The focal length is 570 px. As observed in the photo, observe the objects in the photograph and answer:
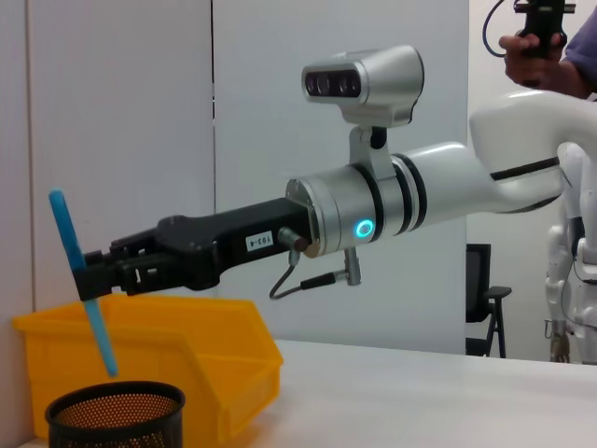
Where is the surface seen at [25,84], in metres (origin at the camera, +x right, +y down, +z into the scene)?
(-0.255, -0.136, 0.549)

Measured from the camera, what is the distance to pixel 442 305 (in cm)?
85.4

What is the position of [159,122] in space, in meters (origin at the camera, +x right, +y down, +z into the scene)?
(-0.180, -0.141, 0.778)

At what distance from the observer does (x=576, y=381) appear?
69.1 cm

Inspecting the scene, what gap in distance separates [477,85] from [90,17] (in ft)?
7.47

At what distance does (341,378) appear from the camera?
2.334 feet

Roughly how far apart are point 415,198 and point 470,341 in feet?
6.16

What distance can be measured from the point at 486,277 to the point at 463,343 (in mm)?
1479

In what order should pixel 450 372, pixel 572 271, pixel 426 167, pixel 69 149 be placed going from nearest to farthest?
pixel 426 167 < pixel 69 149 < pixel 450 372 < pixel 572 271

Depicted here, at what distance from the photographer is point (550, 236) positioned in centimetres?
227.1

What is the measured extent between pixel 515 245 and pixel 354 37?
80.49 inches

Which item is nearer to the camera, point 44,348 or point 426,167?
point 426,167

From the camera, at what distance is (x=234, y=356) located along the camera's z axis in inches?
23.24

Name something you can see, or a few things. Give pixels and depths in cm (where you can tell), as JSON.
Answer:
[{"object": "trash can", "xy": [197, 374], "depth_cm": 46.4}, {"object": "scissors", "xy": [100, 336]}, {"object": "pen holder", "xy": [117, 414], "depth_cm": 38.5}]

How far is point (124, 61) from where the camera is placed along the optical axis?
700mm

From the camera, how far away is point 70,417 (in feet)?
1.19

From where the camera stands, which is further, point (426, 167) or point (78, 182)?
point (78, 182)

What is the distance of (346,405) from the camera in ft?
2.04
